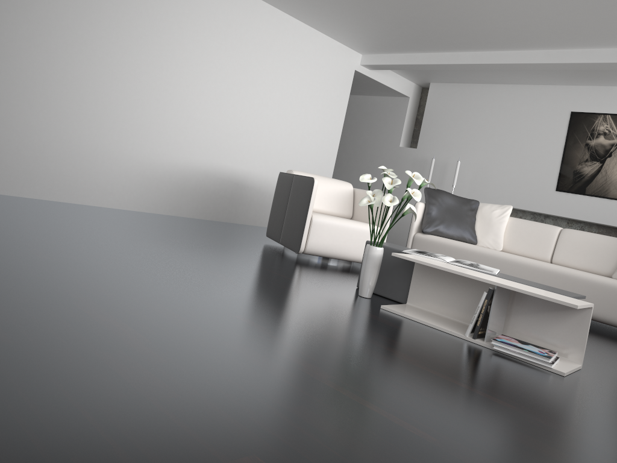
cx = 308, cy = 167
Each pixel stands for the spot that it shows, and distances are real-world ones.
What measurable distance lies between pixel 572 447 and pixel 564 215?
5.41 metres

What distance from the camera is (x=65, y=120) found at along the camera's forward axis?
455cm

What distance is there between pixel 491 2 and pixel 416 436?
13.6 ft

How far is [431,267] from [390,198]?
1.64ft

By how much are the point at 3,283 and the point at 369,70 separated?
608 centimetres

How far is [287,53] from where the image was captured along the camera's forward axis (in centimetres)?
628

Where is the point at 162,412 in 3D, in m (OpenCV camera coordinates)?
(-0.33, 0.56, 1.21)

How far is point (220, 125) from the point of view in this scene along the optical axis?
5.72 metres

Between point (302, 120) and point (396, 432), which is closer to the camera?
point (396, 432)

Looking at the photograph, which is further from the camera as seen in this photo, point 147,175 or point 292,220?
point 147,175

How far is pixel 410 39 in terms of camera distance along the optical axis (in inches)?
242

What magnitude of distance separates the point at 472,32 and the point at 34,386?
5.25 m

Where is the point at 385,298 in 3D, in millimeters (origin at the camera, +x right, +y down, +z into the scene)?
(476, 810, 3286)

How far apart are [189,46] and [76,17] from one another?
3.71 feet

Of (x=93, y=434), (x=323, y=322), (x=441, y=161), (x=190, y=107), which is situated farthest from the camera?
(x=441, y=161)

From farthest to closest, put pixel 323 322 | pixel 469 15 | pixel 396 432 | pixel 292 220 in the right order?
pixel 469 15 > pixel 292 220 > pixel 323 322 > pixel 396 432

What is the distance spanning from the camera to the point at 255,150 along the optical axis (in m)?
6.11

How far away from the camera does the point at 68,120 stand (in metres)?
4.57

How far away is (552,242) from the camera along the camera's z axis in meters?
4.72

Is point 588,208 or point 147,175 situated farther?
point 588,208

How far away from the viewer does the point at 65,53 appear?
4.48 meters

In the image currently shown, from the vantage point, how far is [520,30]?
5168mm

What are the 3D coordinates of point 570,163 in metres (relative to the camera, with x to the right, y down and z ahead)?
(3.19, -0.06, 6.46)
